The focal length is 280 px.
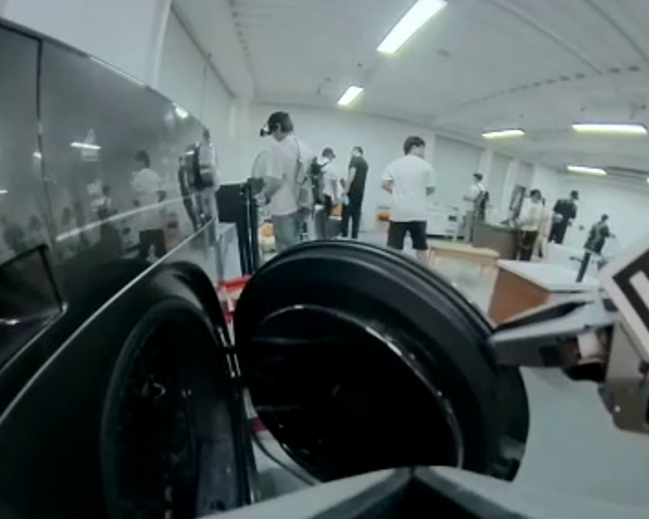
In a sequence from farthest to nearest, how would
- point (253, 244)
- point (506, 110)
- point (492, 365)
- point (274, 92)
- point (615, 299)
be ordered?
1. point (274, 92)
2. point (506, 110)
3. point (253, 244)
4. point (492, 365)
5. point (615, 299)

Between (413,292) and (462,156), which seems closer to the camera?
(413,292)

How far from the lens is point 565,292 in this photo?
0.972m

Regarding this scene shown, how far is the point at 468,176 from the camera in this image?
5.591 meters

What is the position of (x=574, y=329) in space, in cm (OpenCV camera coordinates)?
(17.3, 4.0, 13.8)

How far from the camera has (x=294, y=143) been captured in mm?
2372

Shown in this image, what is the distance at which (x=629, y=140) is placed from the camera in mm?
2793

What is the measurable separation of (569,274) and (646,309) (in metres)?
1.558

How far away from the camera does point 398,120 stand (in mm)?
5384

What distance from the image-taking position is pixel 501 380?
19.5cm

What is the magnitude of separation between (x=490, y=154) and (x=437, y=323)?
6.701 metres

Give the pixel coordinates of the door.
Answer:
[358, 380]

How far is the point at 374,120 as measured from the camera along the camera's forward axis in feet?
17.617

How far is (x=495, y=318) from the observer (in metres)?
1.294

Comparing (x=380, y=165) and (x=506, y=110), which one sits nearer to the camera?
(x=506, y=110)

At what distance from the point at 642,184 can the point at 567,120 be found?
7.826 feet

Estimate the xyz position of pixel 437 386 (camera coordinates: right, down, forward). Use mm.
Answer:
(97, 110, 211)

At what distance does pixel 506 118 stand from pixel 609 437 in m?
5.316
